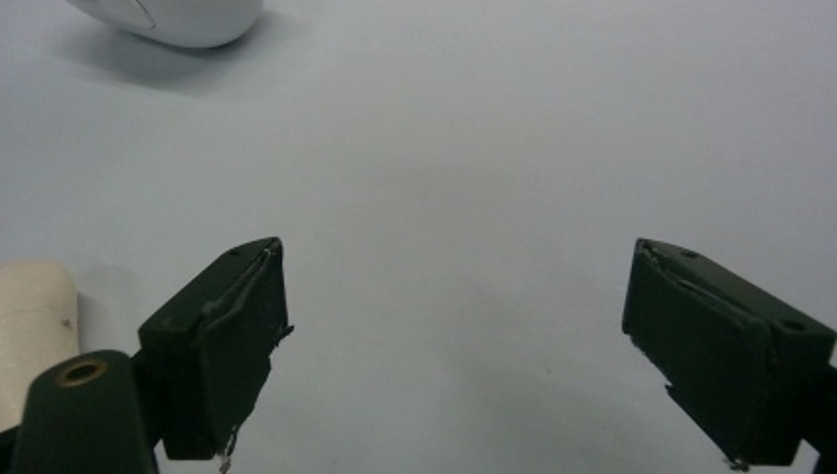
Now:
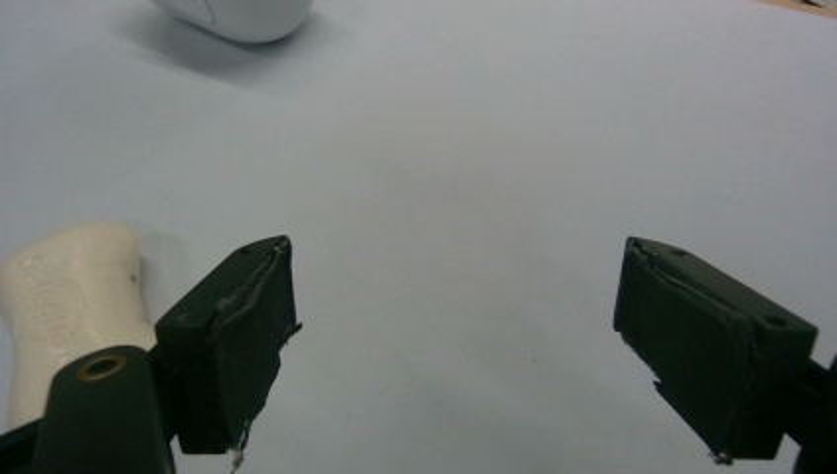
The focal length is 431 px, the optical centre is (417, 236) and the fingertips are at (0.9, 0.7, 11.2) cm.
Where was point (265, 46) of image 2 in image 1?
[216, 50]
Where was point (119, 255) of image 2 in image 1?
[47, 298]
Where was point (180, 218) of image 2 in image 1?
[128, 247]
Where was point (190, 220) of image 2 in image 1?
[140, 248]
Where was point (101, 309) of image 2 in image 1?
[20, 367]
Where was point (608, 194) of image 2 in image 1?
[612, 187]
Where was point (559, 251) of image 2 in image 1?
[561, 250]
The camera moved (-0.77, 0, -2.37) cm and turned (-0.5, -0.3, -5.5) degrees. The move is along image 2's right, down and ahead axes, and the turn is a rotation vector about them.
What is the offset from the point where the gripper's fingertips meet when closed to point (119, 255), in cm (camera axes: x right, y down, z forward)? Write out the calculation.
Match in image 1: (47, 298)
Lens distortion: small
Without the rotation = (47, 298) rotated by (0.5, 0.3, 5.5) degrees = (47, 258)
Parallax in x = 47 - 119 = -72 px
Pixels from centre = 47 - 417 = -370 px
Depth = (focal length * move right - pixels from centre * move ahead) / parallax = (431 * (-0.77) - (-370) * (-2.37)) / (-72) = (-331.87 - 876.9) / (-72) = -1208.77 / (-72) = 16.8 cm
Right of the camera: about -11.8 cm
Down from the camera: about 0.8 cm
Offset = (right, down, depth) - fingertips = (-11.8, 0.8, 16.8) - (0.9, 0.7, 11.2) = (-12.7, 0.1, 5.6) cm
Is that point where the fingertips would close? no
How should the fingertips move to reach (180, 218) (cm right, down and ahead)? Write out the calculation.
Match in image 1: (128, 247)
Lens distortion: small
Without the rotation = (128, 247) rotated by (0.5, 0.3, 5.5) degrees = (132, 216)
Parallax in x = 132 - 180 = -48 px
Pixels from centre = 132 - 417 = -285 px
Depth = (focal length * move right - pixels from centre * move ahead) / parallax = (431 * (-0.77) - (-285) * (-2.37)) / (-48) = (-331.87 - 675.45) / (-48) = -1007.32 / (-48) = 21.0 cm
Right of the camera: about -11.7 cm
Down from the camera: about -0.9 cm
Offset = (right, down, depth) - fingertips = (-11.7, -0.9, 21.0) - (0.9, 0.7, 11.2) = (-12.6, -1.6, 9.8) cm
Is that point where the fingertips would close? no
